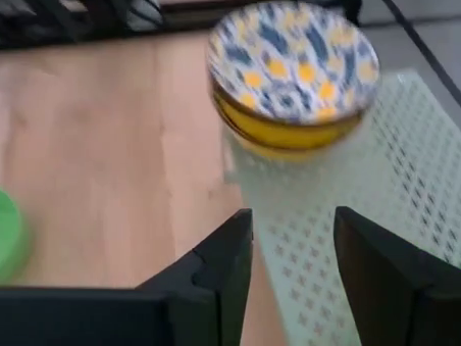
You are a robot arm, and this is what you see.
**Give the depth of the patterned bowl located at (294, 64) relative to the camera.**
23.3 cm

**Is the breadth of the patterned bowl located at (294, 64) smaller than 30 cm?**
yes

